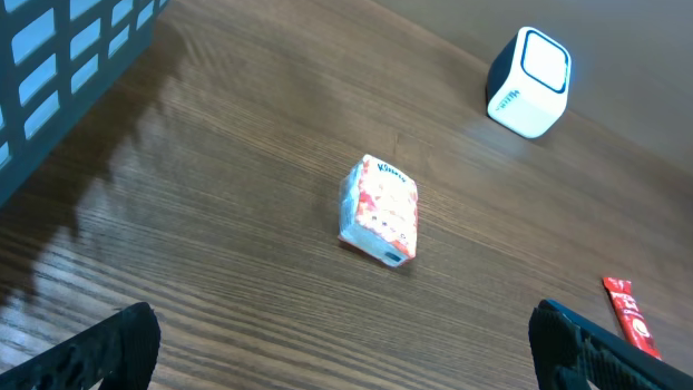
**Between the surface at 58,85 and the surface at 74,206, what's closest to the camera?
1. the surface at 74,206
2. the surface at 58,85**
2

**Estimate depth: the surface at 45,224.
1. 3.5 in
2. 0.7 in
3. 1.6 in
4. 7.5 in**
4

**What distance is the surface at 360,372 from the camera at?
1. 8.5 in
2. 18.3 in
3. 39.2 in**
1

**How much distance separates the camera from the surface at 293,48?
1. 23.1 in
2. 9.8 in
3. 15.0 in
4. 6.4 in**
3

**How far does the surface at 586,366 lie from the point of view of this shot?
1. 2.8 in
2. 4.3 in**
1

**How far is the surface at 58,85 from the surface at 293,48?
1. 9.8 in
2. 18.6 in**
1

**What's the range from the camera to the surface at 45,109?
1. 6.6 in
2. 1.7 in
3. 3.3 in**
1

